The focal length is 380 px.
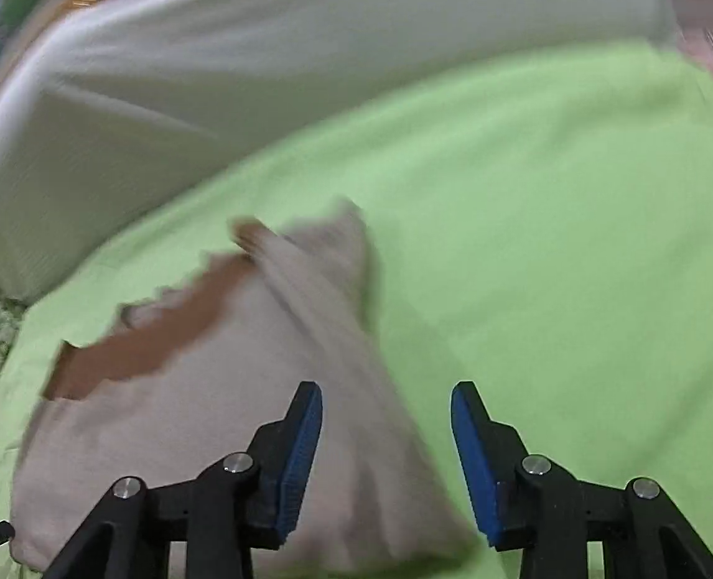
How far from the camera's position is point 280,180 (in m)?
0.432

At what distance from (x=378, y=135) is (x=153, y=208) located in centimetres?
32.4

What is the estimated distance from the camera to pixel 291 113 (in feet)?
1.369

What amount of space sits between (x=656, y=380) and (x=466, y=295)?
12.6 centimetres

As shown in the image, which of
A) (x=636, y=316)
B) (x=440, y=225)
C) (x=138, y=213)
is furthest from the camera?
(x=138, y=213)

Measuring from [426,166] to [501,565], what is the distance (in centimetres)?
32.2

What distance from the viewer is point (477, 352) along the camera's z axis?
20.1cm

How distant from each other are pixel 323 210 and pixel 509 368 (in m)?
0.263

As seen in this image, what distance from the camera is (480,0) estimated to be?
0.340m

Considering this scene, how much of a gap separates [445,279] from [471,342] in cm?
5.4

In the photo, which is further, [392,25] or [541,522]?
[392,25]

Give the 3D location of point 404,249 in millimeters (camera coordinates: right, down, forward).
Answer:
(35, -30, 281)

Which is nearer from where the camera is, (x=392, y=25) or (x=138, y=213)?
(x=392, y=25)

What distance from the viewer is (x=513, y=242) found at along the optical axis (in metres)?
0.243

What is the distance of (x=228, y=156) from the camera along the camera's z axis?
44.2 centimetres

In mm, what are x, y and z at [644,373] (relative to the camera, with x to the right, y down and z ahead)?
(146, 43, 152)

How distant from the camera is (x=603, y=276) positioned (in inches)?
7.69

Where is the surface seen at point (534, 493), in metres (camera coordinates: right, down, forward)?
(0.036, 0.043, 0.066)

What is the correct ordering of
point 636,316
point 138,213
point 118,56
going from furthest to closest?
point 138,213 > point 118,56 > point 636,316

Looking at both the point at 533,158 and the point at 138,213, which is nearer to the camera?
the point at 533,158

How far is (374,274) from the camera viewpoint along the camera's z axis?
0.904 feet

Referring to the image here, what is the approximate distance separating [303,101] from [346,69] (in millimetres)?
63

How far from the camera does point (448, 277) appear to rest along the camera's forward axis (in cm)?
24.7
